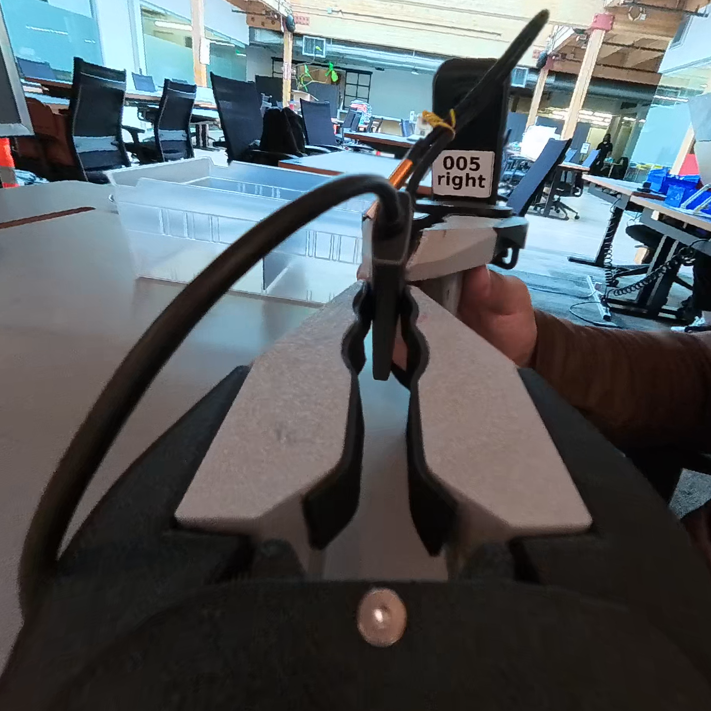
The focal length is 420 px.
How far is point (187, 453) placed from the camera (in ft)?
0.258

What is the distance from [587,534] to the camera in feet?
0.204

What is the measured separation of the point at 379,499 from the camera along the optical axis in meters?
0.226

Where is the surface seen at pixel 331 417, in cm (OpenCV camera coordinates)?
(-0.4, 1.2, 8.4)

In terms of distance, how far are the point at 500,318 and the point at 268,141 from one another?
2.077m

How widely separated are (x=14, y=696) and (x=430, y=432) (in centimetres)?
6.3

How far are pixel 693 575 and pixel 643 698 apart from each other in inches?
0.83

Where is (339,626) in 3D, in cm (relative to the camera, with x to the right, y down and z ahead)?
(-0.1, 3.1, 5.2)

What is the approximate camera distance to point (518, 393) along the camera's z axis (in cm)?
8.6

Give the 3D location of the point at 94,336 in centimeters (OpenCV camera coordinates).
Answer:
(-19.9, -1.8, 33.9)

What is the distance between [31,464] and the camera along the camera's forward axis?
22.8cm

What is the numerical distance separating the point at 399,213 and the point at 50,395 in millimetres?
264

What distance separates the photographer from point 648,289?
276.6 cm

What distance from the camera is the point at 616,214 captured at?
3215mm

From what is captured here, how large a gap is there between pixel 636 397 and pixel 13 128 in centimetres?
112.7

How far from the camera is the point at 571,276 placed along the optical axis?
3.343 metres

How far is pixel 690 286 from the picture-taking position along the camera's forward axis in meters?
2.907
